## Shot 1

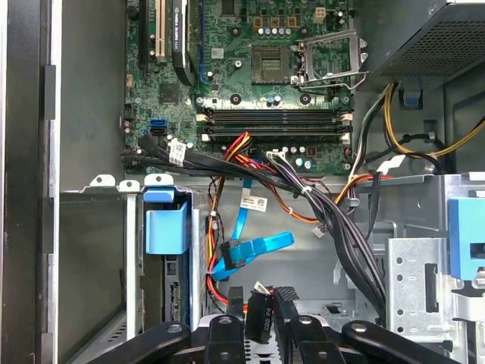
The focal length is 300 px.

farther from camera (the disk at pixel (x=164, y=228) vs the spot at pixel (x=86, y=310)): spot at pixel (x=86, y=310)
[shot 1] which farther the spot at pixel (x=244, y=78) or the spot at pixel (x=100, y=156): spot at pixel (x=244, y=78)
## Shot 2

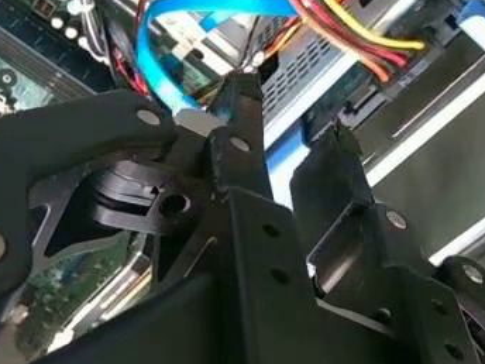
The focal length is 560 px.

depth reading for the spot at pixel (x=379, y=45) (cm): 18
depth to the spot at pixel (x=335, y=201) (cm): 13
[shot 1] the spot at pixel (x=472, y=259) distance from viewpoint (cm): 17
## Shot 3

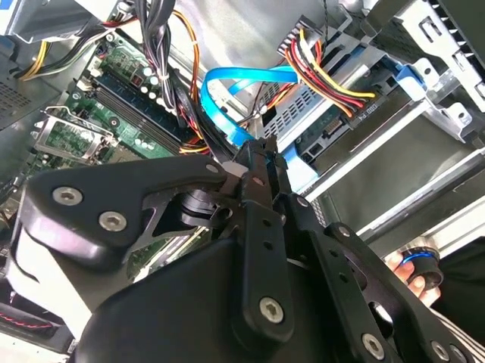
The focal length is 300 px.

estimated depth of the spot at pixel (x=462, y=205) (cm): 18
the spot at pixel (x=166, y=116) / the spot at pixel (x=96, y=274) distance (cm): 26
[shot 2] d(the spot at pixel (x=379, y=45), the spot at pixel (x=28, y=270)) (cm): 14
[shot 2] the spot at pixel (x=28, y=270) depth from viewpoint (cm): 7
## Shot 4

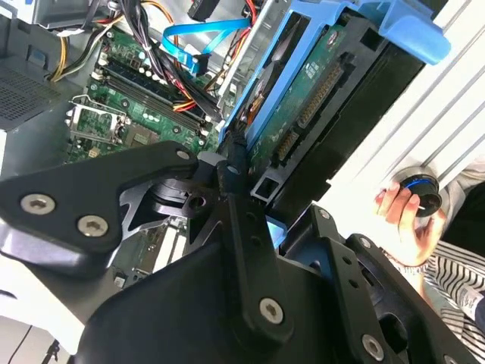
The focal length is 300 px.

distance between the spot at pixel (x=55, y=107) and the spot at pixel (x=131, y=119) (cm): 9
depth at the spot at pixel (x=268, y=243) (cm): 8
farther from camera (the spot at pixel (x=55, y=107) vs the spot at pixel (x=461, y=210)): spot at pixel (x=461, y=210)
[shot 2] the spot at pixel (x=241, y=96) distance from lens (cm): 14
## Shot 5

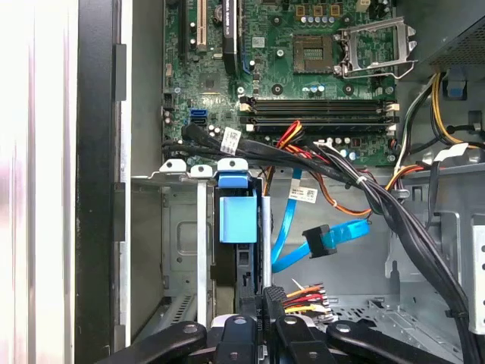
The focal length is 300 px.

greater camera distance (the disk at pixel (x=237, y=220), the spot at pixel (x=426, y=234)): spot at pixel (x=426, y=234)
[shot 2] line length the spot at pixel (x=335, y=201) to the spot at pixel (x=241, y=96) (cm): 4
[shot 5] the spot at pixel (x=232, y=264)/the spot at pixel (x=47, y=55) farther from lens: spot at pixel (x=47, y=55)
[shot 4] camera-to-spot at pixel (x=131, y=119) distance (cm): 41
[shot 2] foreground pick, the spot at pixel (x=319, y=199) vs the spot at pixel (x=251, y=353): spot at pixel (x=251, y=353)
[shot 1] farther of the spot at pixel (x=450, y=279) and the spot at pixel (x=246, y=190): spot at pixel (x=246, y=190)
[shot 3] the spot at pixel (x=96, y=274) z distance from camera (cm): 7
